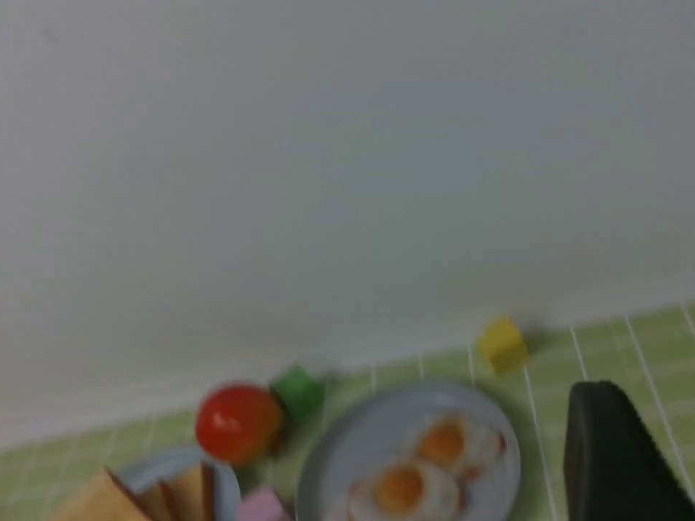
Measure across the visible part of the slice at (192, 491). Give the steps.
Real size ≈ 3.7 cm
Edges: (172, 492), (214, 491)
Size in the image = √((214 − 172)² + (492 − 491)²) = 42 px
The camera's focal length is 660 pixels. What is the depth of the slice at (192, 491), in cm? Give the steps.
Distance from the camera = focal length × real size ÷ size in the image = 660 × 3.7 ÷ 42 = 58.1 cm
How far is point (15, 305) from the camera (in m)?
0.622
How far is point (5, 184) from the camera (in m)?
0.535
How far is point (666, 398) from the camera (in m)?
0.539
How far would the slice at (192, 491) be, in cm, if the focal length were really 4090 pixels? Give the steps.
Distance from the camera = focal length × real size ÷ size in the image = 4090 × 3.7 ÷ 42 = 360.3 cm
